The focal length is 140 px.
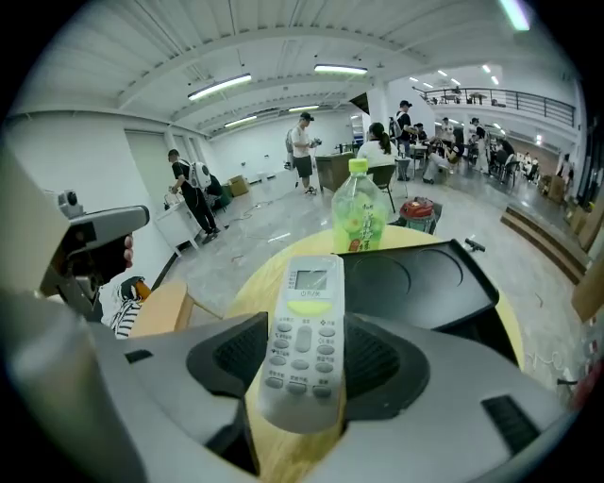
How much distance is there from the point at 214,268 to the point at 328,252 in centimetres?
175.1

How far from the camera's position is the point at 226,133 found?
4.226m

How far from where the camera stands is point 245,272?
144.2 cm

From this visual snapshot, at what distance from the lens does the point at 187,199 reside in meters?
1.879

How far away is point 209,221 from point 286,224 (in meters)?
1.485

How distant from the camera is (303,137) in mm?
2291

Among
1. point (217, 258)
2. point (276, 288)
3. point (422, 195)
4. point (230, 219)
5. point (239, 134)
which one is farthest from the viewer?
point (239, 134)

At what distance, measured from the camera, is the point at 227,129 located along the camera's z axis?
164.60 inches

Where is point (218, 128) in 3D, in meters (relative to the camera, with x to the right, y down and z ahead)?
(-3.320, -4.446, 4.156)

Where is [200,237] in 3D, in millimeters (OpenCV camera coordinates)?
(-2061, -121, 2481)

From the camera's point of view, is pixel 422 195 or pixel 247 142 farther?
pixel 247 142

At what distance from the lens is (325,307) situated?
0.092 meters

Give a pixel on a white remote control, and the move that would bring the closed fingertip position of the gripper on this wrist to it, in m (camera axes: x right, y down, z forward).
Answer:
(304, 330), offset (0.007, 0.003, -0.023)

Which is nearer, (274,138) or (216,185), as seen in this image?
(216,185)

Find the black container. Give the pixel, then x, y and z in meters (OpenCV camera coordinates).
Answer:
(428,274), at (0.185, 0.046, 0.170)

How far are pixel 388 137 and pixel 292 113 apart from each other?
5075 mm

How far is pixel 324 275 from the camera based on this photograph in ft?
0.339

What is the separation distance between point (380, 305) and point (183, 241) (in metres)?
2.845

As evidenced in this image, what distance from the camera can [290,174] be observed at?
337.4cm
